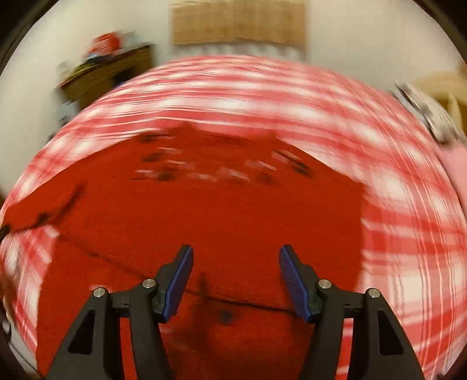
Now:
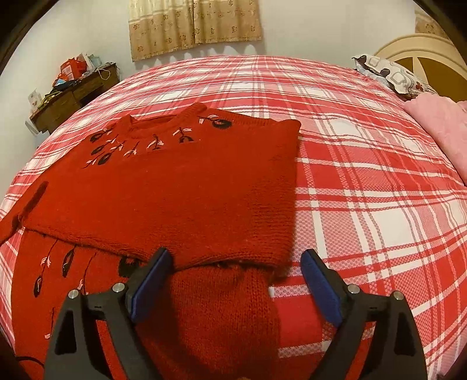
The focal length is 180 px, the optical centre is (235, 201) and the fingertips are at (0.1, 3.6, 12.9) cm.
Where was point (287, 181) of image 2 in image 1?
[359, 251]
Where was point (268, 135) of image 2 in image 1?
[344, 194]
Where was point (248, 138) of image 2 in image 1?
[327, 193]
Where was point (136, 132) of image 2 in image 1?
[200, 148]
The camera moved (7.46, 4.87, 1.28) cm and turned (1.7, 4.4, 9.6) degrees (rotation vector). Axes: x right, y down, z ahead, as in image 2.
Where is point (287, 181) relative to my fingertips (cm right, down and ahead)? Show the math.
In image 1: (359, 251)
Lens distortion: too large to triangulate
Depth ≈ 13.7 cm
Right of the camera ≈ 4.2 cm
Down from the camera ≈ -1.6 cm
From the fingertips = (right, down, depth) - fingertips = (4.2, -1.6, 13.7) - (0.1, 3.6, 12.9) = (4.1, -5.2, 0.8) cm
Between the fingers? no
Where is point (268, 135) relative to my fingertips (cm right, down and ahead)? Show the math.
In image 1: (344, 194)
Lens distortion: too large to triangulate
Depth ≈ 17.8 cm
Right of the camera ≈ 3.5 cm
Down from the camera ≈ -7.0 cm
From the fingertips = (right, down, depth) - fingertips = (3.5, -7.0, 17.8) - (0.1, 3.6, 12.9) = (3.4, -10.6, 4.9) cm
Between the fingers? no
